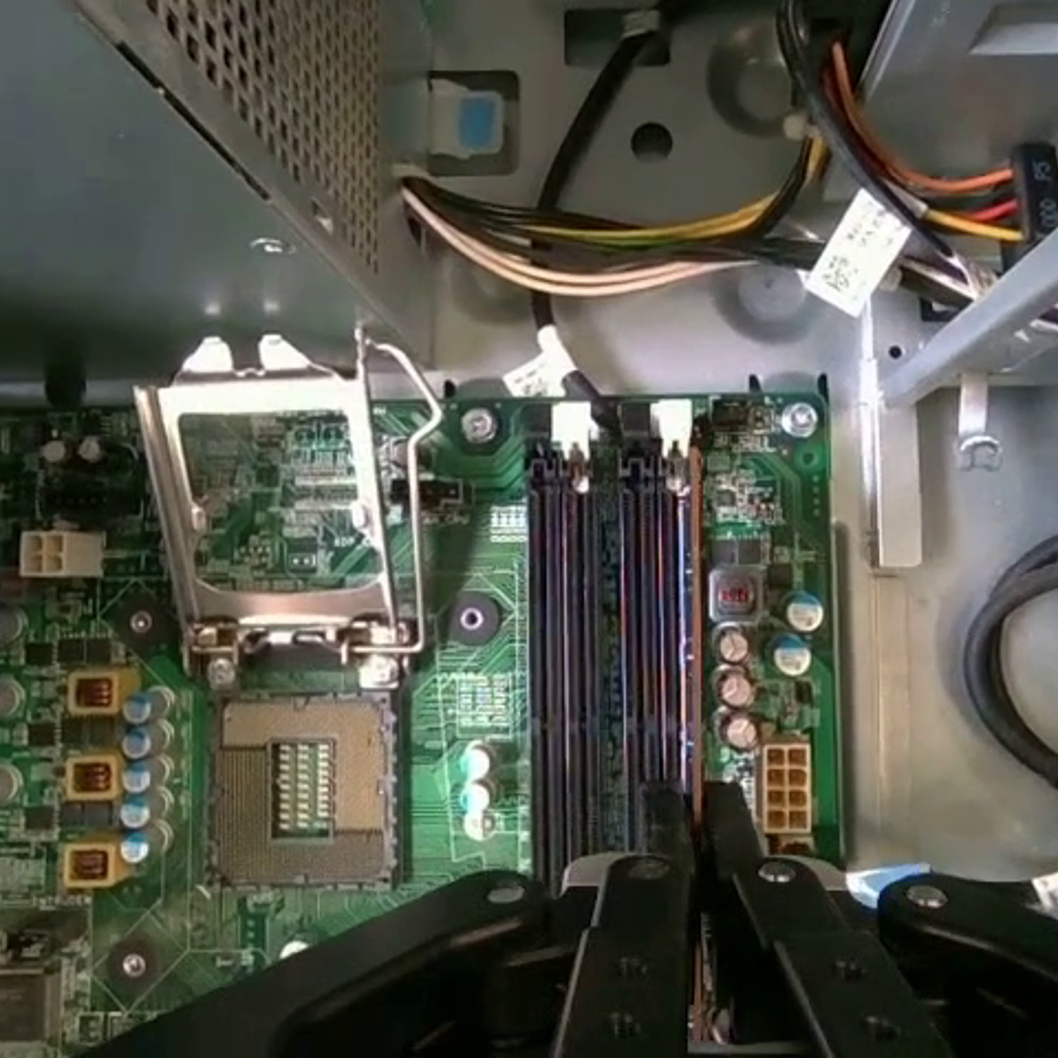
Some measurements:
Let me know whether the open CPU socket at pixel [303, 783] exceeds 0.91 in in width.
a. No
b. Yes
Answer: b.
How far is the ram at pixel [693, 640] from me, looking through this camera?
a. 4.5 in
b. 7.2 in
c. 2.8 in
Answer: b.
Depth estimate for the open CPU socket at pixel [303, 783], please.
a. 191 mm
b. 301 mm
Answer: a.
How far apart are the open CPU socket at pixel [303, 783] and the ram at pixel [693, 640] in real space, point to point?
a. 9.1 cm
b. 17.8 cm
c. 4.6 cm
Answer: a.
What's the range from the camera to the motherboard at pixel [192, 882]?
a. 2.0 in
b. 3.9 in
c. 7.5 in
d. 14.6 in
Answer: c.
